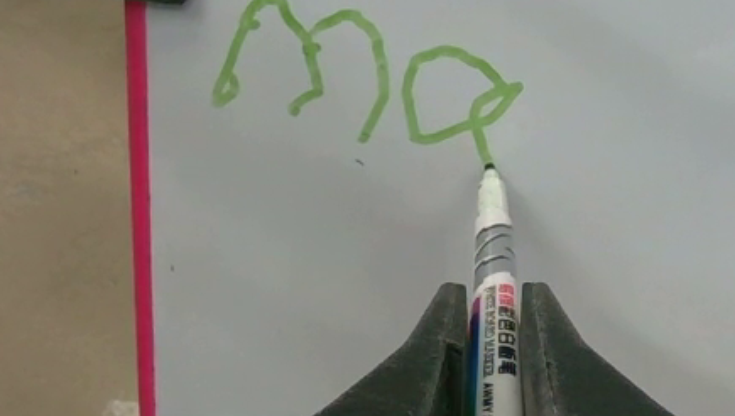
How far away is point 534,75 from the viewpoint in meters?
0.203

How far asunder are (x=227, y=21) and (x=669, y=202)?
0.453 feet

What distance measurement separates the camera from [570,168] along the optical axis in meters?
0.212

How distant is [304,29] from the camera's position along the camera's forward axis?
0.212m

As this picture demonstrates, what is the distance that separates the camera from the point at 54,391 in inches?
14.23

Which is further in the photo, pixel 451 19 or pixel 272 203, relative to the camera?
pixel 272 203

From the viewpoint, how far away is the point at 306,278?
0.245 m

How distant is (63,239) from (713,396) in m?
0.318

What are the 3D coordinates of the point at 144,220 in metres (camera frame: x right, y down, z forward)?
(-0.069, 0.004, 0.248)

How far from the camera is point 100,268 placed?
0.390 meters

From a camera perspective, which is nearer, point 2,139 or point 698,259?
point 698,259

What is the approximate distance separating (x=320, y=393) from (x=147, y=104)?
11.1 centimetres

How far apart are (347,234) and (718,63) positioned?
122 millimetres

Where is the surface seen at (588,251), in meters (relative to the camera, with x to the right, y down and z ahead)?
(0.069, 0.013, 0.221)

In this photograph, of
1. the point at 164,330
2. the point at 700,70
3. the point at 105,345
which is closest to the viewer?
the point at 700,70

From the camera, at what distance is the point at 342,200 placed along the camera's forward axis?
23.1 centimetres

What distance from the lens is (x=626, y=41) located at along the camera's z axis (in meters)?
0.194

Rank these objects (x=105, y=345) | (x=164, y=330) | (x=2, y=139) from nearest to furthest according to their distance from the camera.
1. (x=164, y=330)
2. (x=105, y=345)
3. (x=2, y=139)

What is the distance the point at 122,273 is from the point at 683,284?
0.276 metres

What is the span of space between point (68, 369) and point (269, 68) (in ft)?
0.706

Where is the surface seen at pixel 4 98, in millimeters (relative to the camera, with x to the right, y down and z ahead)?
(-194, -59, 442)

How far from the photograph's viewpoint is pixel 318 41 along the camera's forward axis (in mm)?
213

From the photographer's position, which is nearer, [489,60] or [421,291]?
[489,60]
